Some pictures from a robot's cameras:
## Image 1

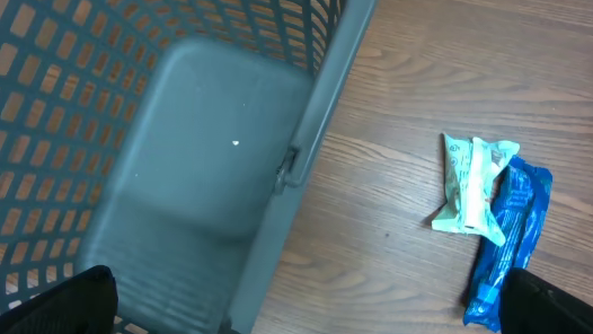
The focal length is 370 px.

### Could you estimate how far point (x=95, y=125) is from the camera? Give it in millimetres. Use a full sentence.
Relative to the camera, point (x=95, y=125) sits at a depth of 420 mm.

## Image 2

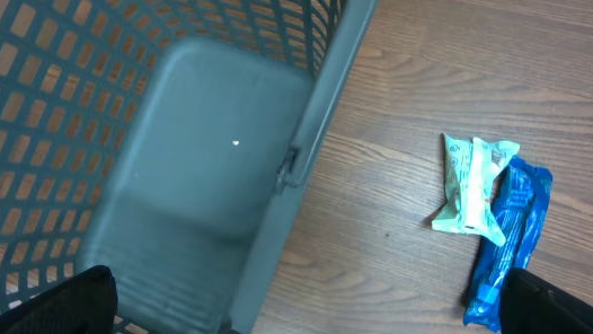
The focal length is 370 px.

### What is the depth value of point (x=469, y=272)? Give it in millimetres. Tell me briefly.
The image puts point (x=469, y=272) at a depth of 435 mm.

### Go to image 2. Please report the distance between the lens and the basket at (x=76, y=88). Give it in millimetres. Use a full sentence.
In camera coordinates, the basket at (x=76, y=88) has a depth of 378 mm.

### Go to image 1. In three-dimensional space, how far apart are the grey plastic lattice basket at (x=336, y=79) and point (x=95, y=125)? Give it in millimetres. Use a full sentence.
Point (x=95, y=125) lies at a distance from the grey plastic lattice basket at (x=336, y=79) of about 338 mm.

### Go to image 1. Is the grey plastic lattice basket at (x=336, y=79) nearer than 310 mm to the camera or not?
Yes.

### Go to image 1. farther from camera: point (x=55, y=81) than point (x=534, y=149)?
No.

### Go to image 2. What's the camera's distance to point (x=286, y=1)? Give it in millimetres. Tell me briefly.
The distance between the lens and point (x=286, y=1) is 313 mm.

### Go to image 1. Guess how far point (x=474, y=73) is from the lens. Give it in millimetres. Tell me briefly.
The image puts point (x=474, y=73) at a depth of 456 mm.

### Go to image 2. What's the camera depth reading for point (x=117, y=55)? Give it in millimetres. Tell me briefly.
The camera is separated from point (x=117, y=55) by 409 mm.

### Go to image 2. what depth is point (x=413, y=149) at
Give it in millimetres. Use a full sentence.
Relative to the camera, point (x=413, y=149) sits at a depth of 458 mm.

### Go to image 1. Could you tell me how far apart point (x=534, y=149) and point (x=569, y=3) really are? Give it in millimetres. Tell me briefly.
distance from point (x=534, y=149) to point (x=569, y=3) is roughly 193 mm

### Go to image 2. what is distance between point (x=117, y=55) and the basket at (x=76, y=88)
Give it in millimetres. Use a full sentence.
The distance of point (x=117, y=55) from the basket at (x=76, y=88) is about 60 mm.

